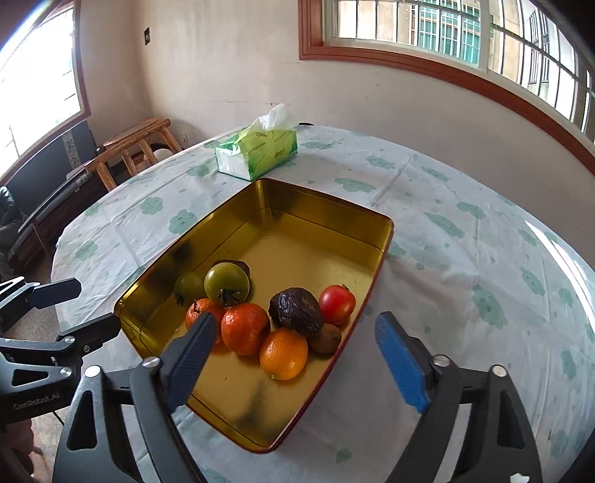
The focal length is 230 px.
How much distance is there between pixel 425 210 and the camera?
312 mm

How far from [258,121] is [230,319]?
13.84 inches

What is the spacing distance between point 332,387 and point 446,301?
150 millimetres

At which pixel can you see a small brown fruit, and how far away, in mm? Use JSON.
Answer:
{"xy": [326, 337], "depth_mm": 167}

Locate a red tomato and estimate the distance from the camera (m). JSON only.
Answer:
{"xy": [336, 304], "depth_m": 0.182}

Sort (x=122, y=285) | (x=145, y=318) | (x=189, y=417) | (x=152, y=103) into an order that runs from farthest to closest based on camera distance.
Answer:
(x=152, y=103), (x=122, y=285), (x=145, y=318), (x=189, y=417)

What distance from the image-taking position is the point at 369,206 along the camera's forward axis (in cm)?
30.4

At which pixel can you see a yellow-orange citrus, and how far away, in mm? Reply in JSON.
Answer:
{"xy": [283, 353], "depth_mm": 150}

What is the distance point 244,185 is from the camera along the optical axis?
35.7cm

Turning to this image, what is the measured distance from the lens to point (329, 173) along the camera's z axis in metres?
0.38

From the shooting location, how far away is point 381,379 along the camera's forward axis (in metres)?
0.16

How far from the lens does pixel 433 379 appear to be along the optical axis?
0.06 meters

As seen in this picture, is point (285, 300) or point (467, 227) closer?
point (285, 300)

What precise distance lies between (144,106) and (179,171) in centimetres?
250.8

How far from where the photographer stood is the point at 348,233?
263mm

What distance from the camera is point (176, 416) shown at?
13.5 cm

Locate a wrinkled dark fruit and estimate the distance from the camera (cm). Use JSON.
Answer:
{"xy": [296, 311], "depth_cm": 15.3}

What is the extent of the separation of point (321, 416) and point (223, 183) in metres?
0.36

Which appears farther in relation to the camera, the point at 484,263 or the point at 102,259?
the point at 102,259

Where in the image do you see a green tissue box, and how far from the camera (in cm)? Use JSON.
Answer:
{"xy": [256, 152], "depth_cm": 34.5}

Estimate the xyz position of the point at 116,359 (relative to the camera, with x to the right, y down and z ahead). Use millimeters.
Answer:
(-184, 110, 161)

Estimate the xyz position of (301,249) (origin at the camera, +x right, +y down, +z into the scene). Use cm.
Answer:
(0.6, -0.3, 25.7)
